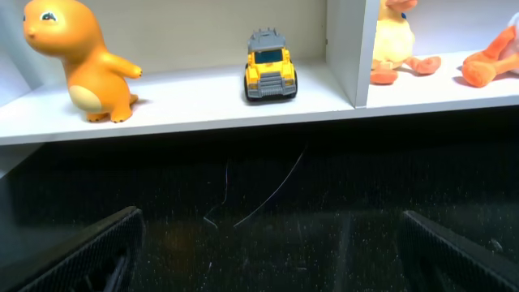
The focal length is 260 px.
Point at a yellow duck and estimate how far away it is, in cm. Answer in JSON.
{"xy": [393, 36], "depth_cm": 33.4}
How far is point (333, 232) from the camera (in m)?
0.273
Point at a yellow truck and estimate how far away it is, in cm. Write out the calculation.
Position in the image: (271, 75)
Opposite edges: (246, 66), (291, 63)
Apparent size = √((291 - 246)² + (66 - 63)²) = 45 px
Physical size ≈ 5.3 cm
Depth = focal length · physical size / apparent size = 260 · 5.3 / 45 = 30.6 cm
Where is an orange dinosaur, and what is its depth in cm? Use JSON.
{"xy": [62, 29], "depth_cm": 25.4}
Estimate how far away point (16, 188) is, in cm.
39.3
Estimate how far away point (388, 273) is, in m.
0.232
